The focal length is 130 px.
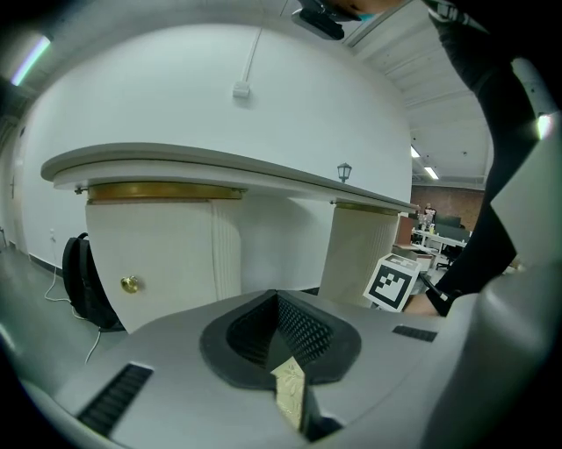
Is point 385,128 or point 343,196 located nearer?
point 343,196

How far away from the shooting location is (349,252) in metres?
0.483

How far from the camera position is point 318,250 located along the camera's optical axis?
0.885m

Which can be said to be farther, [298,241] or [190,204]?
[298,241]

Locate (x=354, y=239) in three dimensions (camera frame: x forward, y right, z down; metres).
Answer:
(0.463, 0.292, 0.059)

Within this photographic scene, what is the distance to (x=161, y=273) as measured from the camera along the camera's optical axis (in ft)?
0.502

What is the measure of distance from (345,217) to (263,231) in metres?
0.435

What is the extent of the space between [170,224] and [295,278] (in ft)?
2.805

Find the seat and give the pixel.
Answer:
(289, 389)

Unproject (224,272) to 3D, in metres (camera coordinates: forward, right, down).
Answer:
(0.261, -0.114, 0.102)

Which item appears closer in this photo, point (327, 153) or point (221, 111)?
point (221, 111)

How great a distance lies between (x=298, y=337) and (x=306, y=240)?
31.03 inches

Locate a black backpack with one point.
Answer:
(82, 281)

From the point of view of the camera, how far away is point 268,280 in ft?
2.671

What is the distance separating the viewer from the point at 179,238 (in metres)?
0.167

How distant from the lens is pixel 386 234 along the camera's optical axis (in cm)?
40.8

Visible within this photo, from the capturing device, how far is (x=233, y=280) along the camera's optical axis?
11.96 inches

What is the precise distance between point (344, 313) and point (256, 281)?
80.8 cm

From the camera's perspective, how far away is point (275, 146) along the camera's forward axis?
0.665 m
